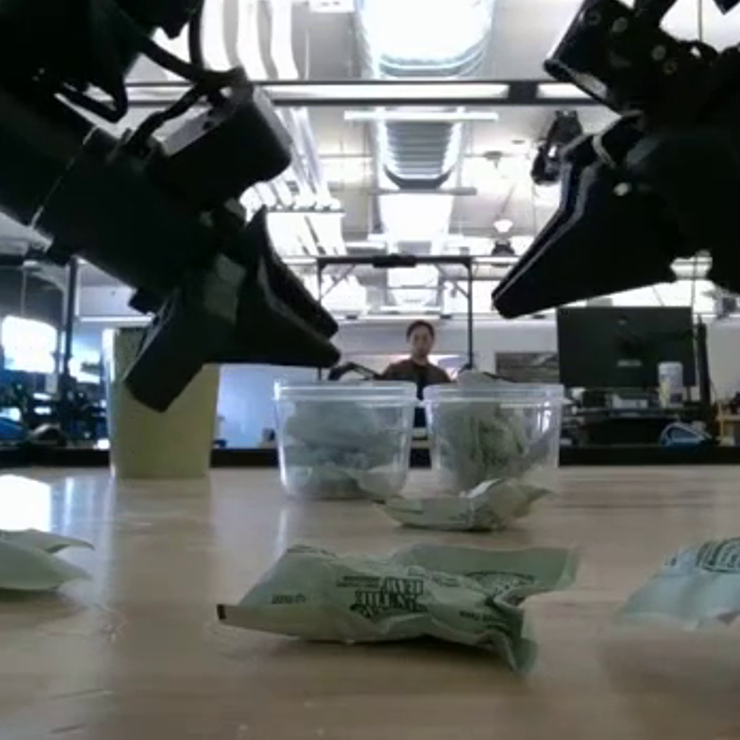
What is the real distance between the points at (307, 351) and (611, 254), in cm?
16.0
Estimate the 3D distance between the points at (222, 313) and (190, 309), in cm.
1.2
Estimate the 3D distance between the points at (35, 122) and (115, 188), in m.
0.039
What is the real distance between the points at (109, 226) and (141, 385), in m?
0.079
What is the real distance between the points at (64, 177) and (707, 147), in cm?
25.2
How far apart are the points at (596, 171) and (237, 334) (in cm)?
18.4
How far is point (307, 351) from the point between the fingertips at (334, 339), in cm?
2.5
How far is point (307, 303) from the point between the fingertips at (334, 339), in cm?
2.5
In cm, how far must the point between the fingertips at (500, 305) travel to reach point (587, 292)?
4.4
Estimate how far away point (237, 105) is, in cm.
29.1
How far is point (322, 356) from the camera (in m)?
0.372
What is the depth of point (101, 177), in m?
0.298
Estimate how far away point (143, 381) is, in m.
0.276
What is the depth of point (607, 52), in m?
0.271
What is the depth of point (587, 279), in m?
0.311
